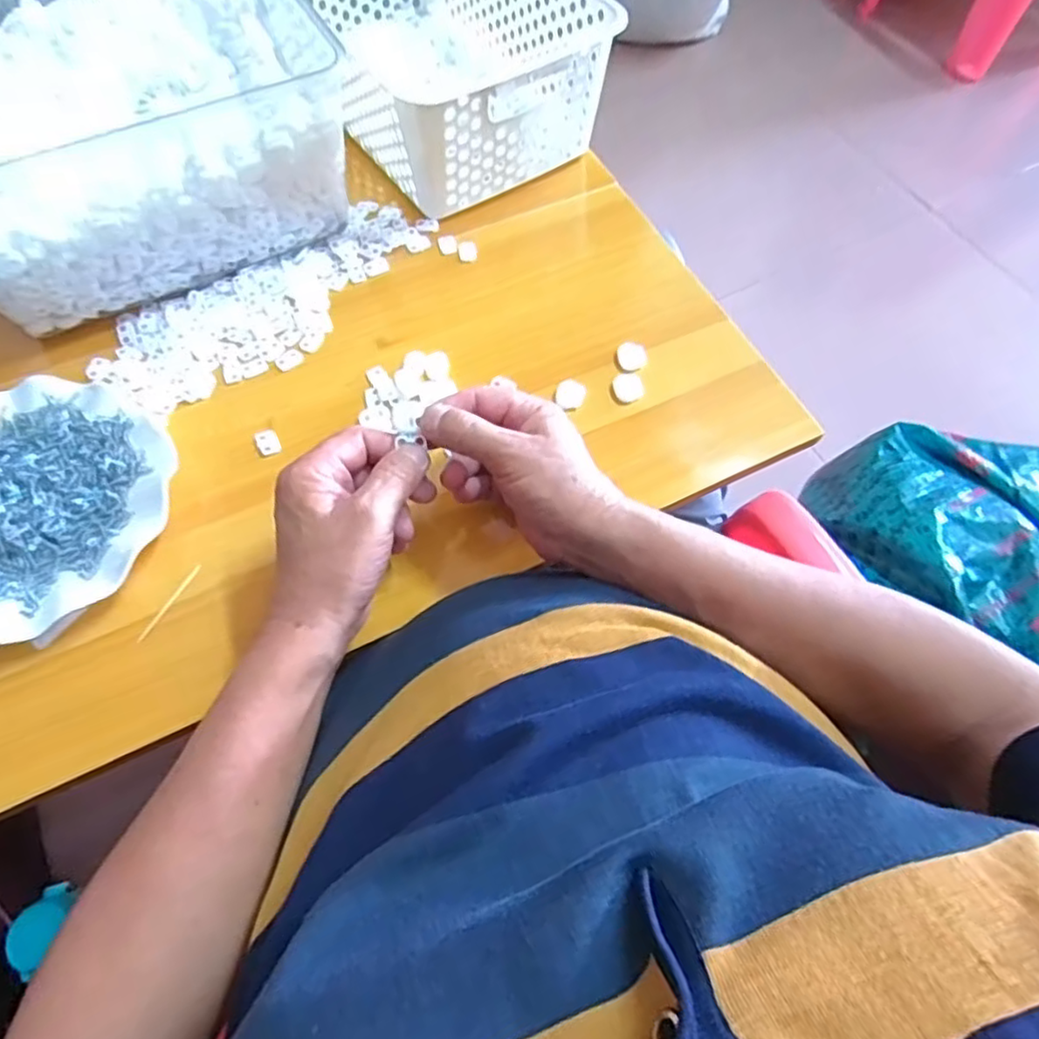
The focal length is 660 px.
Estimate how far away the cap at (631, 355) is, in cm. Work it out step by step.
Opposite edges: (614, 357), (647, 357)
Physical size ≈ 2.5 cm
Apparent size = 647 − 614 = 33 px
Distance from the camera = focal length × physical size ÷ apparent size = 660 × 2.5 ÷ 33 = 50.0 cm
